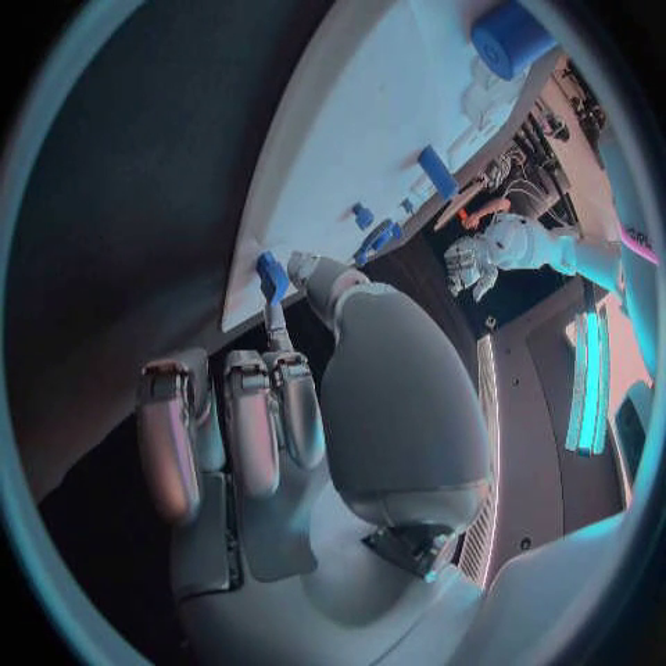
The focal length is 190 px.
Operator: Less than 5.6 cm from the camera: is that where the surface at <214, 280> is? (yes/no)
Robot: no
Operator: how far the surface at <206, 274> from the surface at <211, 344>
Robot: roughly 11.9 cm
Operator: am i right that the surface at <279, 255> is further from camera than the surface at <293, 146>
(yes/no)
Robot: yes
